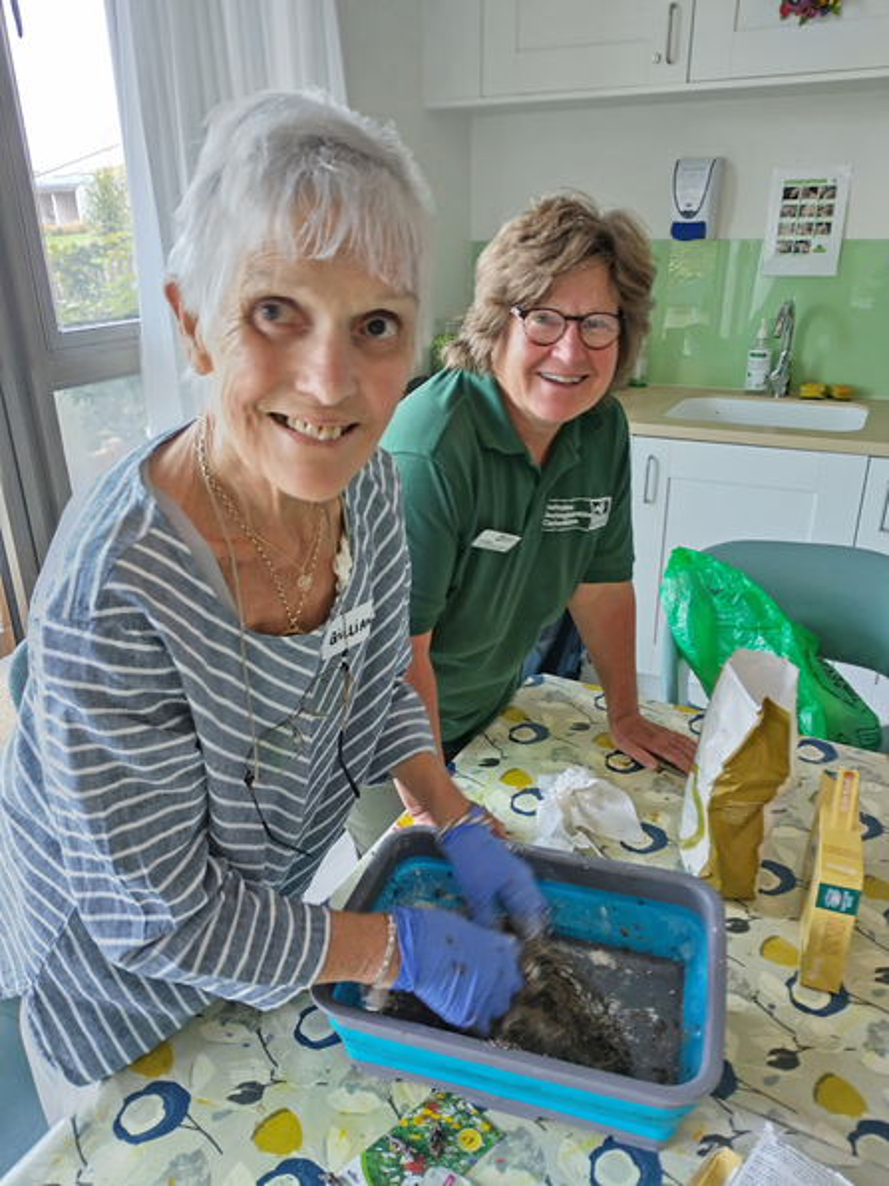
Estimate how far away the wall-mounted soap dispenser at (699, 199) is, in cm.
284.6
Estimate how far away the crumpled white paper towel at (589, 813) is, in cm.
105.1
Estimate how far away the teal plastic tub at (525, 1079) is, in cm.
76.6
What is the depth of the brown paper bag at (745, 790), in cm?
91.3
